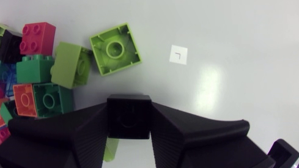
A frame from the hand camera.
Of the light green brick seen at (115, 48) and pixel (154, 167), which one is farther from the camera?
pixel (154, 167)
Of pixel (238, 46) and the black brick seen at (129, 115), which one is farther from the camera?
pixel (238, 46)
Of pixel (137, 8) and pixel (55, 119), which one is farther from the camera?
pixel (137, 8)
I need to know if pixel (180, 55) is closer than 6 centimeters to the camera.
no
How far away does pixel (129, 18) sit from the point where this was shot in centimeters?
11.4
Depth estimate for pixel (87, 101), please. (in centimeters)
11.8
